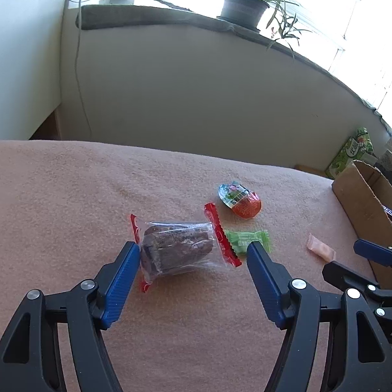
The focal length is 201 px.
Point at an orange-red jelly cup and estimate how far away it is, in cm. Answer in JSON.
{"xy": [240, 199], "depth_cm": 19.0}
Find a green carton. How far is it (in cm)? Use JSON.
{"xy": [350, 152], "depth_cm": 72.1}
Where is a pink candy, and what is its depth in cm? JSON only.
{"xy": [321, 252], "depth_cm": 18.5}
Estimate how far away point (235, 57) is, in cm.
47.1
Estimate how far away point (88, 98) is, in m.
0.505
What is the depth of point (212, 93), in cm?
55.2
